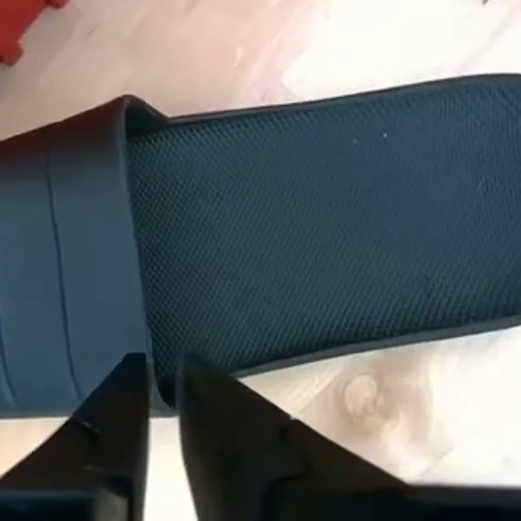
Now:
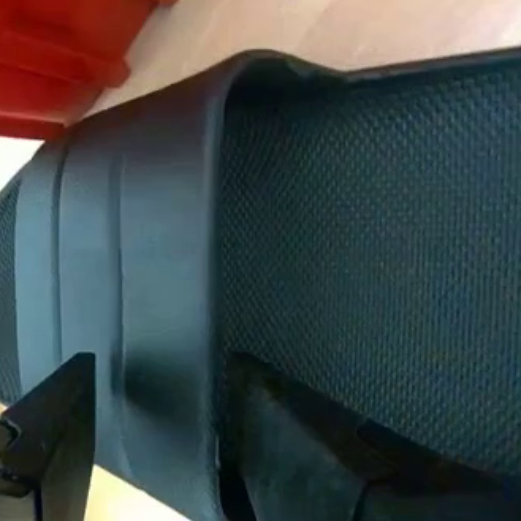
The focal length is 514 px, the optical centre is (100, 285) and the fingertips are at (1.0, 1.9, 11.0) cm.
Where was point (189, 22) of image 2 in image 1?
[24, 79]
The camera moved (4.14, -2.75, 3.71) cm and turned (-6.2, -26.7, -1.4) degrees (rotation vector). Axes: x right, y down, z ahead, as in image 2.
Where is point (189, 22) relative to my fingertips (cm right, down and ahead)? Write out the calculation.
Match in image 1: (24, 79)
Lens distortion: small
Corrected for the turn = (24, 79) rotated by (6.2, 26.7, 1.4) degrees = (279, 0)
Disparity in x = 279 - 189 = 90 px
Pixels from centre = 279 - 100 = 179 px
Depth = (focal length × move right - pixels from centre × move ahead) / disparity = (514 × 4.14 - 179 × 3.71) / 90 = (2127.96 - 664.09) / 90 = 1463.87 / 90 = 16.3 cm
Right of the camera = (x - centre x) × depth / focal length = (189 - 100) × 16.3 / 514 = 2.8 cm
Down from the camera = (y - centre y) × depth / focal length = (22 - 285) × 16.3 / 514 = -8.3 cm
From the fingertips = (right, down, depth) - fingertips = (2.8, -8.3, 16.3) - (1.0, 1.9, 11.0) = (1.8, -10.2, 5.3) cm
Between the fingers? no
